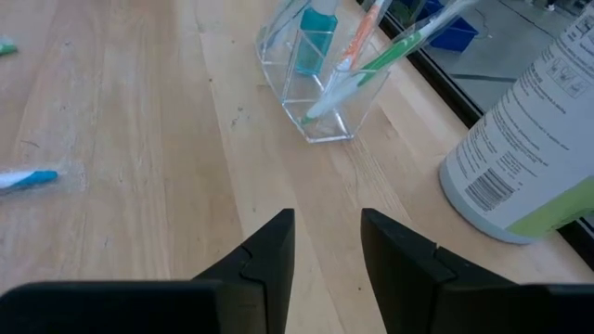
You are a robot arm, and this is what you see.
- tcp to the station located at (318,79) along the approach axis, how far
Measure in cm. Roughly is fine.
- 27 cm
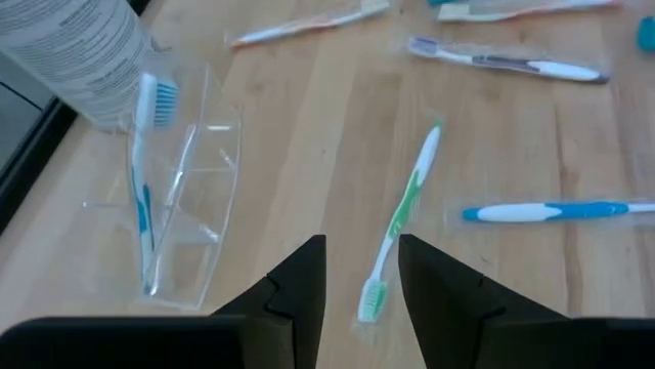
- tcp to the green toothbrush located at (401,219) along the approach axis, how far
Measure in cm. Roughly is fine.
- 15 cm
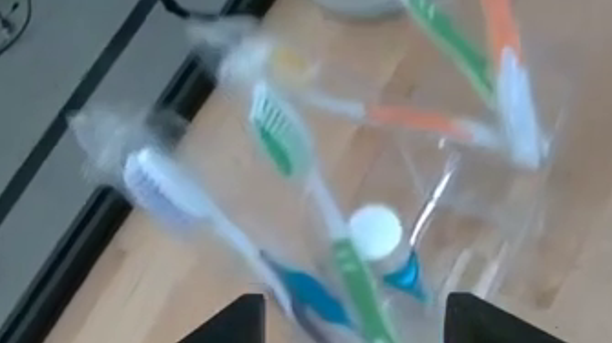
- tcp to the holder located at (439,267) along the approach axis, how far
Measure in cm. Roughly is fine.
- 19 cm
